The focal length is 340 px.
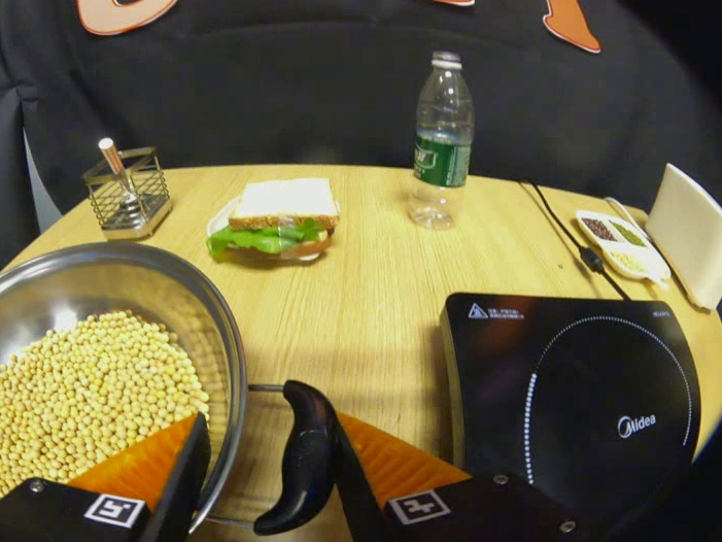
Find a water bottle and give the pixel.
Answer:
[442,141]

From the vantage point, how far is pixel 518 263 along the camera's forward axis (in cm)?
35.0

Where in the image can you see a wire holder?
(128, 198)

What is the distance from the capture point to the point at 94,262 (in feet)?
0.64

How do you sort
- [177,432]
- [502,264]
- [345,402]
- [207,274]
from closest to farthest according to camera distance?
[177,432] → [345,402] → [207,274] → [502,264]

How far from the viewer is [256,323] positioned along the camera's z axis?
0.26m

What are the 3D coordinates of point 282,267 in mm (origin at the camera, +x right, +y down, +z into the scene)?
(-77, -4, 317)

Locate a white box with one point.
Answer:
[697, 233]

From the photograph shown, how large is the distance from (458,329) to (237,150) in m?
0.55

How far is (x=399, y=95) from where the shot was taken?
19.54 inches

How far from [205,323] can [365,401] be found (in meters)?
0.12

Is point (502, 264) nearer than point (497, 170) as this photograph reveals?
Yes

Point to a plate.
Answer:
[218,219]

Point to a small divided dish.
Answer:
(617, 243)

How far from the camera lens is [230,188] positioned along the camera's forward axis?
1.530ft

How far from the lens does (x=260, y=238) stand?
1.002 feet

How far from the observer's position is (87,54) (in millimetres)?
349

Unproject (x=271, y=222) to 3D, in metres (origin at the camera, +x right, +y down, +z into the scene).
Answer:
(-0.085, -0.054, 0.307)

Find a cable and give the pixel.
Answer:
[564, 228]

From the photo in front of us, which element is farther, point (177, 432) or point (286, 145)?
point (286, 145)

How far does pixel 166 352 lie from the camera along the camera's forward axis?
195 millimetres

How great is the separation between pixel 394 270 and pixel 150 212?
0.31 m

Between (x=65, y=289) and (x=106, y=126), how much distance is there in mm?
557
